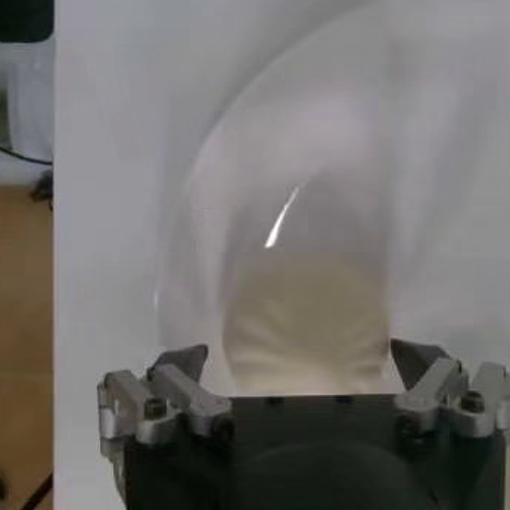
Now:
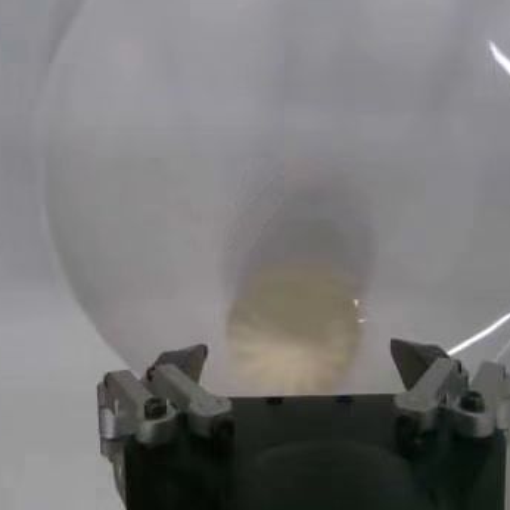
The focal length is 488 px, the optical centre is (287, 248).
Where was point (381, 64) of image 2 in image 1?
out of view
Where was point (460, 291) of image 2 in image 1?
out of view
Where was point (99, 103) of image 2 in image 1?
[218, 253]
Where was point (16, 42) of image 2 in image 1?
[126, 183]
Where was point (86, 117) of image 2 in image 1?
[205, 269]
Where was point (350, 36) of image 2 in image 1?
[507, 148]
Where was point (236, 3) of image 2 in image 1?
[370, 124]
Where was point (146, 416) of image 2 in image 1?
on the gripper
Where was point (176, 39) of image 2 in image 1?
[301, 171]
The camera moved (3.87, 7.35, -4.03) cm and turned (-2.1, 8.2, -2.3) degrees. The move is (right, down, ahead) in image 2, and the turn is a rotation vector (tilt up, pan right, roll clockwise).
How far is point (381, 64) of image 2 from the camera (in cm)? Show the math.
In image 1: out of view, so can't triangulate
Depth ≈ 29.9 cm
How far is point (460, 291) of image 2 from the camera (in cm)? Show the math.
In image 1: out of view, so can't triangulate
Depth ≈ 31.8 cm
